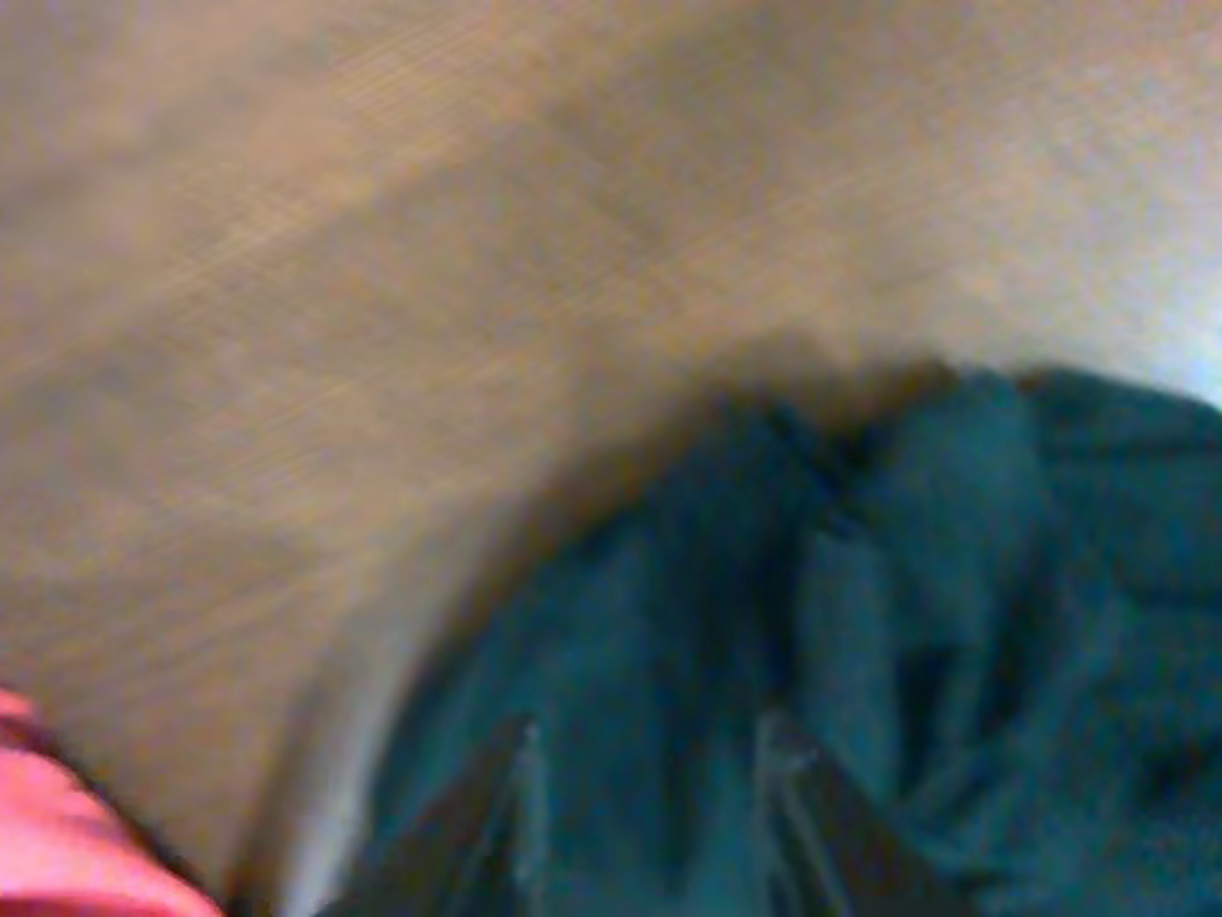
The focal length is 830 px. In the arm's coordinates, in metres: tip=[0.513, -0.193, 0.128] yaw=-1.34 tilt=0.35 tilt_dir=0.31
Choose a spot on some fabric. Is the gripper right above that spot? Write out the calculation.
Fabric: pixel (1093, 599)
Spot straight below the gripper: (664, 544)
Error right in the image ≈ 0.110 m
Error up in the image ≈ -0.013 m
Image right, in the arm's axes = (cos(yaw), sin(yaw)) = (cos(-1.34), sin(-1.34)) = (0.229, -0.973)
Image up, in the arm's axes = (-sin(yaw), cos(yaw)) = (0.973, 0.229)
Move = error right × image right + error up × image up = 0.110 × (0.229, -0.973) + (-0.013) × (0.973, 0.229) = (0.013, -0.110) m
Target = tip + move = (0.513, -0.193) + (0.013, -0.110) = (0.526, -0.303) m
Length of the move = √(0.013² + (-0.110)²) = 0.111 m
Lined up (within 0.02 m)? 0.111 ≥ 0.02, so no
